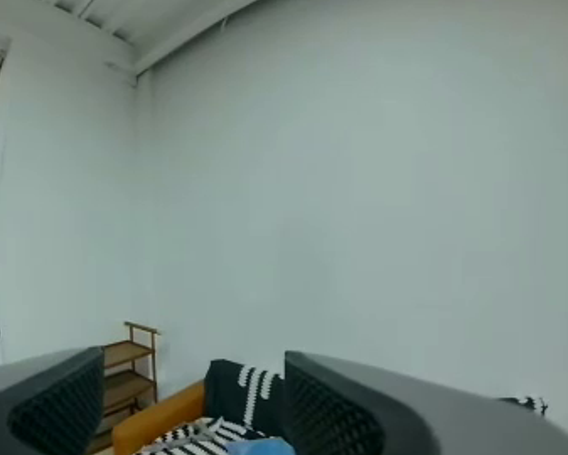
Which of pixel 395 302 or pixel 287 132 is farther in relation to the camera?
pixel 287 132

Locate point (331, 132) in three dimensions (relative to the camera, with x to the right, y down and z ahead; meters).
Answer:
(0.233, -0.441, 1.206)

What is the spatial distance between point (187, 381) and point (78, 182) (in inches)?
57.15

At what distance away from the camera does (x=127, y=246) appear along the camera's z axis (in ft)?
4.902

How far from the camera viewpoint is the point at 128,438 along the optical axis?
70.1 cm

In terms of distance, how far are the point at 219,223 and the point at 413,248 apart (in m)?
0.943

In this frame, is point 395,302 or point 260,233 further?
point 260,233

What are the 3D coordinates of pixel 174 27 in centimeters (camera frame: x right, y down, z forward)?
(-69.2, -150.6, 149.1)

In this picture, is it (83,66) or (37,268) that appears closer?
(37,268)

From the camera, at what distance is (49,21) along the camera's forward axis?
0.971 m

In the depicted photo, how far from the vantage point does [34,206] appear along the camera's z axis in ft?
3.066

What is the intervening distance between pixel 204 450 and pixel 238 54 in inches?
85.05

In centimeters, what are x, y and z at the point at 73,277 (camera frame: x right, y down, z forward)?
(-119.1, 29.2, 110.9)

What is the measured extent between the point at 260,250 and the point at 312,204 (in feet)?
1.109

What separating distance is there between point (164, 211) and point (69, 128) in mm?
841

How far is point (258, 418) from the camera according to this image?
1088 mm

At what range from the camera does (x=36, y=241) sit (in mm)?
928

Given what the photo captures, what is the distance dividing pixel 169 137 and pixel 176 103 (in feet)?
0.866

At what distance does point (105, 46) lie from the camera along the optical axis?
140.9 cm

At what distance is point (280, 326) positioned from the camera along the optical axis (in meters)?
1.210

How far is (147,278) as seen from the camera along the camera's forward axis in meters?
1.540
